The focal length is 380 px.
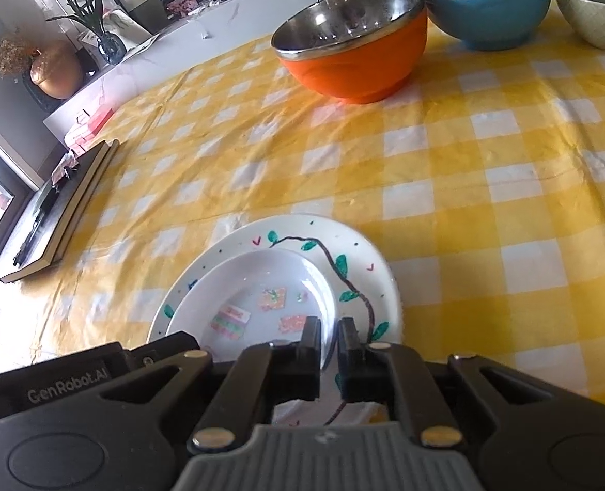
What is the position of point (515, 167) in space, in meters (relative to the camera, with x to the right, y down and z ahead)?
(0.117, -0.043, 0.189)

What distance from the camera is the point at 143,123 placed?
0.487 metres

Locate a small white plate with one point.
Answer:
[258, 279]

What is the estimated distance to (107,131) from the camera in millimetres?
554

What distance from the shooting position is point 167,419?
6.4 centimetres

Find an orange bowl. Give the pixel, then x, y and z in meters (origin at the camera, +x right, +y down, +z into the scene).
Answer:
(361, 67), at (0.037, -0.117, 0.234)

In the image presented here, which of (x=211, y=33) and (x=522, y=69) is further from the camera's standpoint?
(x=211, y=33)

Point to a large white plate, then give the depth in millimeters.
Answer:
(366, 269), 173 millimeters

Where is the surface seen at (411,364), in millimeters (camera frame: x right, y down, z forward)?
(25, 28, 84)

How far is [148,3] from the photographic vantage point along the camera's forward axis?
4.994ft

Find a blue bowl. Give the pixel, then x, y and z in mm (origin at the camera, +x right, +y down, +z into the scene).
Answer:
[490, 16], at (131, -163, 217)

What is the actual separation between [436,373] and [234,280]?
120 mm

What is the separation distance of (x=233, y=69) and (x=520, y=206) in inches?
15.79

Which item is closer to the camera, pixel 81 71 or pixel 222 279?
pixel 222 279

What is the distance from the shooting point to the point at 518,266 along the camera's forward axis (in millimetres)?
157

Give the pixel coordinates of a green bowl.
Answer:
[604,21]

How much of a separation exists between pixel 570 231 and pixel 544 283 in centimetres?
3.2

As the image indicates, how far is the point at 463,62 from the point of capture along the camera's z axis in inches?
10.41

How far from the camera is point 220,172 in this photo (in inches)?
12.17

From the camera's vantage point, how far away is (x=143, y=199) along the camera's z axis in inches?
13.68

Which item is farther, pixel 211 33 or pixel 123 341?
pixel 211 33

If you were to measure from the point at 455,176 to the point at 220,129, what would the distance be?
23.7 cm
